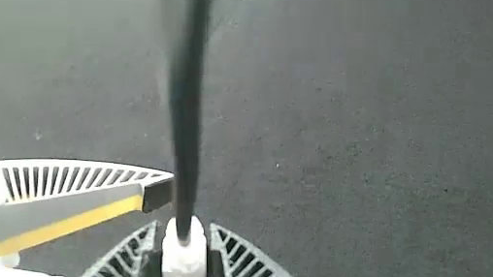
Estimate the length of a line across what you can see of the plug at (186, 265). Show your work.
Actual size ≈ 1.2 cm
Edge pixels: (161, 267), (206, 264)
Size in the image = √((206 - 161)² + (267 - 264)²) = 45 px
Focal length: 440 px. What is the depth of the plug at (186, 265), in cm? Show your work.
Depth = focal length · actual size / size in the image = 440 · 1.2 / 45 = 11.7 cm
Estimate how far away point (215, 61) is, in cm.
35.3
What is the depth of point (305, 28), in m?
0.349
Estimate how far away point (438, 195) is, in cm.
23.8
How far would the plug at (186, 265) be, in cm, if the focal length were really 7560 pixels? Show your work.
Depth = focal length · actual size / size in the image = 7560 · 1.2 / 45 = 201.6 cm
